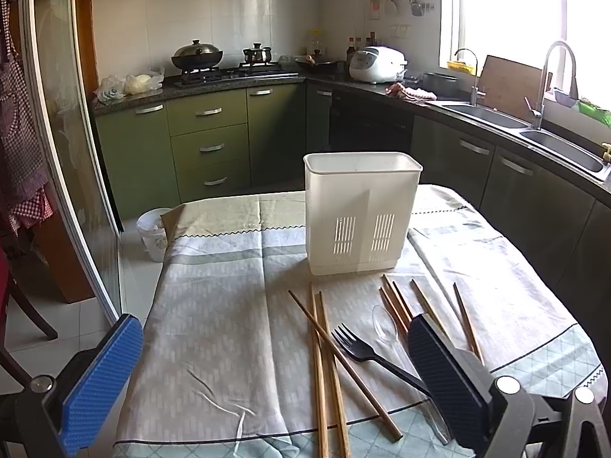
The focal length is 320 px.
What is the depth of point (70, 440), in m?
0.057
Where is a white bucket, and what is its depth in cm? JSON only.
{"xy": [151, 227], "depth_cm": 163.3}
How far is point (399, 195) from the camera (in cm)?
37.4
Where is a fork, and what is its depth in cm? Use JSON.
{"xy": [350, 342], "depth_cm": 34.2}
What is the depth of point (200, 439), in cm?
24.9
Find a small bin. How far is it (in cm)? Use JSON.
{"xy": [358, 195], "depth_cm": 37.0}
